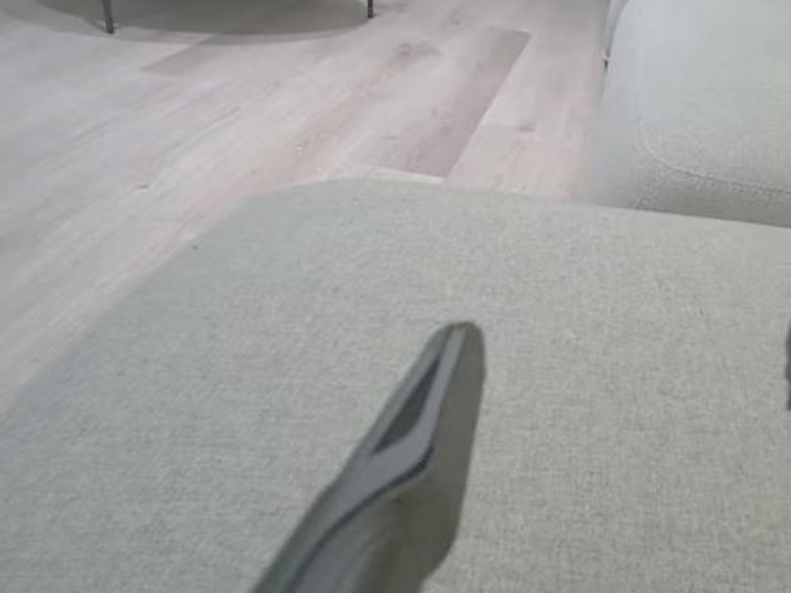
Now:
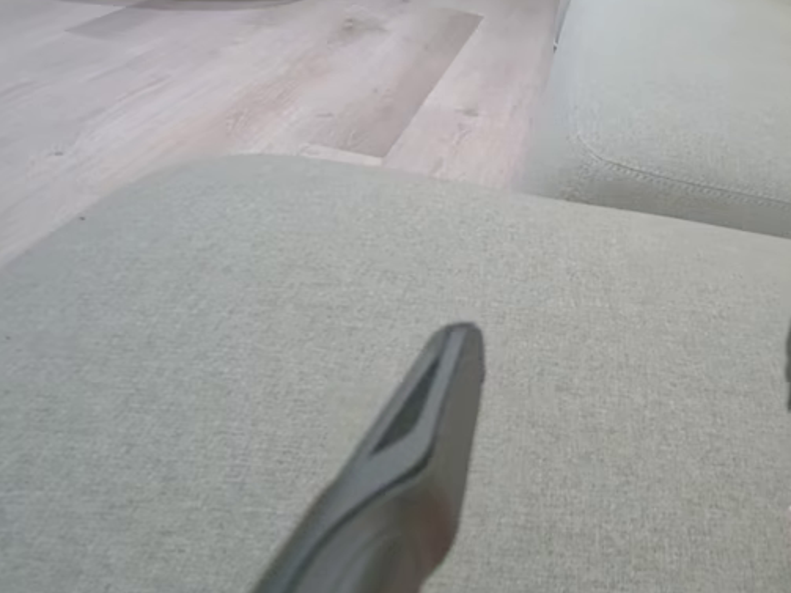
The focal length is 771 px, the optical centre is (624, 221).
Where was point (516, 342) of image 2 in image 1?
[616, 348]
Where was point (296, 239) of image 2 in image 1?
[396, 258]
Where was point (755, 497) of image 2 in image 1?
out of view
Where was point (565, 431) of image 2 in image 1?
[673, 433]
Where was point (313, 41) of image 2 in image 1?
[372, 67]
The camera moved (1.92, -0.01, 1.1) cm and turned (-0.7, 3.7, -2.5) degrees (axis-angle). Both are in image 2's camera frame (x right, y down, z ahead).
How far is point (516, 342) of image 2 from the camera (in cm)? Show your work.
In image 1: (616, 348)
Lens distortion: small
Without the rotation = (616, 348) rotated by (0.7, -3.7, 2.5) degrees = (561, 337)
Disparity in x = 561 − 516 = 45 px
Pixels from centre = 561 − 624 = -63 px
Depth = (focal length × move right − pixels from centre × move ahead) ÷ disparity = (771 × 1.92 − (-63) × 1.1) ÷ 45 = (1480.32 − (-69.3)) ÷ 45 = 1549.62 ÷ 45 = 34.4 cm
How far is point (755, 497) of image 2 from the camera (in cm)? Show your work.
In image 1: out of view, so can't triangulate
Estimated depth ≈ 28.7 cm
